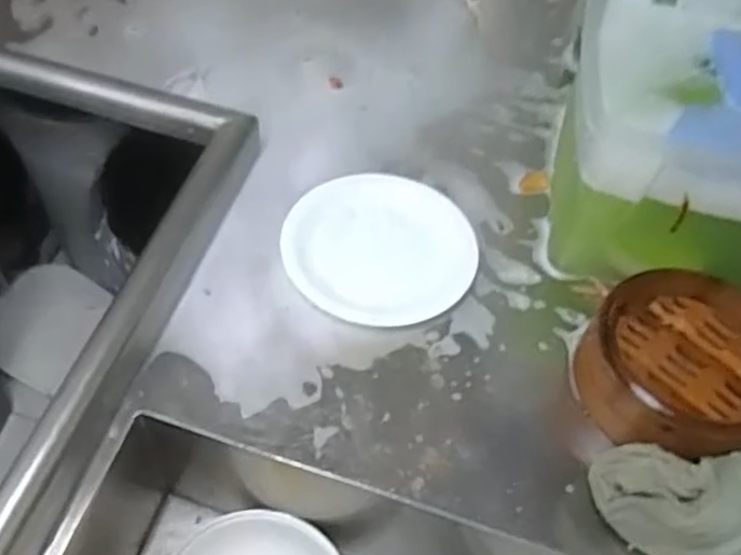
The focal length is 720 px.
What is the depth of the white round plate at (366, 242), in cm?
71.7
